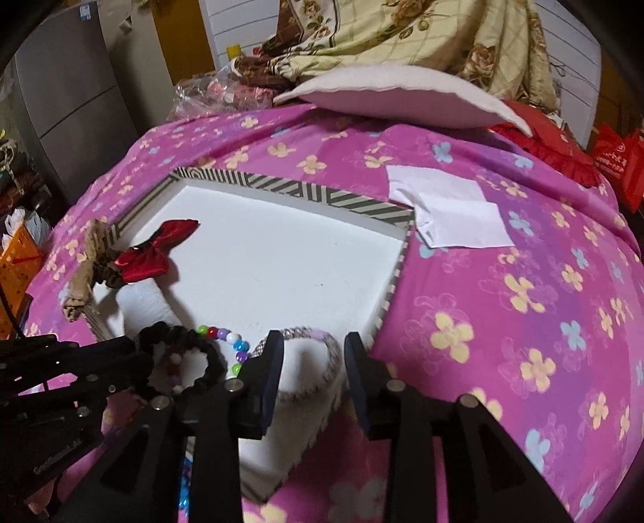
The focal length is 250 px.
1. quick q: pixel (x=377, y=406) under 40 millimeters from the cam? Yes or no?
No
2. Pixel (x=508, y=248) vs pixel (x=272, y=353): is the first one nearer the camera? Yes or no?
No
3. Quick one: depth of pixel (x=374, y=173)?
286 millimeters
4. Please report the distance between the lens and pixel (x=188, y=410).
64 millimeters
5. Find the difference in distance from the camera, pixel (x=337, y=138) versus pixel (x=186, y=296).
152 millimeters
6. Checking: how far is pixel (x=337, y=138) from pixel (x=377, y=406)?
392 millimeters
